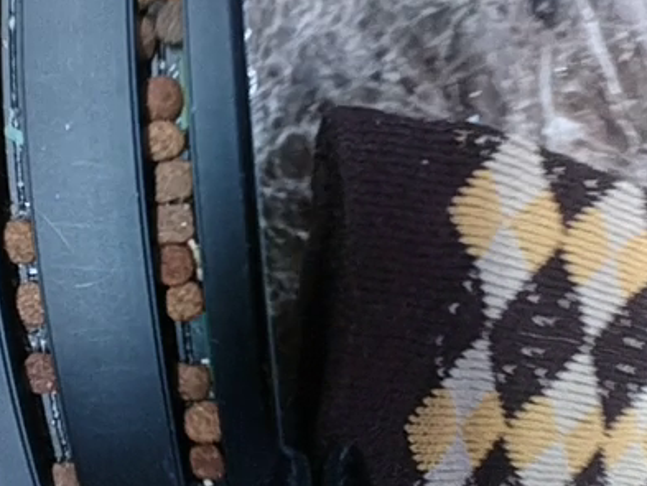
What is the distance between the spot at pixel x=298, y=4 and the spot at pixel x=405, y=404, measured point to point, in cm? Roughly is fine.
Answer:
8
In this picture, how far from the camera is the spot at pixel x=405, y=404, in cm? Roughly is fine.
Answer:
11
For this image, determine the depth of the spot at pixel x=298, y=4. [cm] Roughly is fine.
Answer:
10
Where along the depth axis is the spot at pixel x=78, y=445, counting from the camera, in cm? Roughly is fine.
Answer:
9
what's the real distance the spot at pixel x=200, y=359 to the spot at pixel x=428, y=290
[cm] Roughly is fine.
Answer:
5
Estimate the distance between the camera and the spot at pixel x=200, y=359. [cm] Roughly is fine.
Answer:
10
